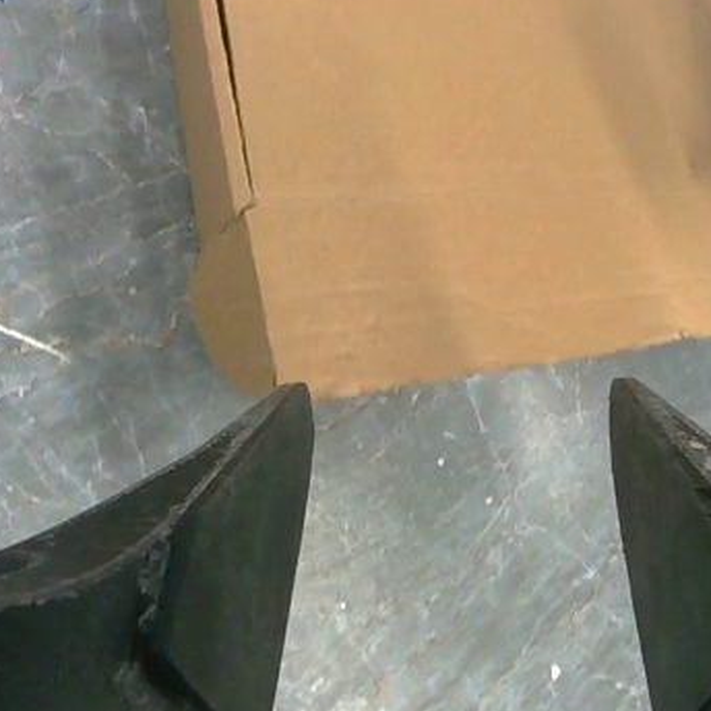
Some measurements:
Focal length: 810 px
The side-to-side move that centers the gripper on the cardboard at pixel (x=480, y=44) is 1.0 cm to the right.
The axial distance from the jaws to the cardboard is 16.7 cm.
